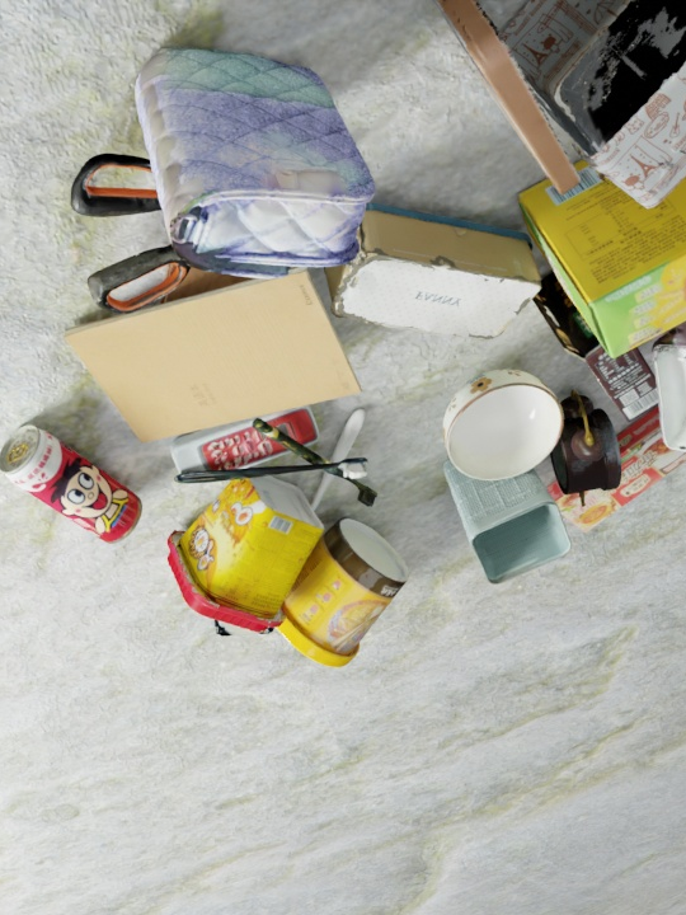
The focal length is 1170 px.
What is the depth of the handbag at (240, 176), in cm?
78.4
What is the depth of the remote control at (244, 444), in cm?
108.1
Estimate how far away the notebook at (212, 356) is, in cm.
98.0
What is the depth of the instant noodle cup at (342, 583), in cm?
119.1
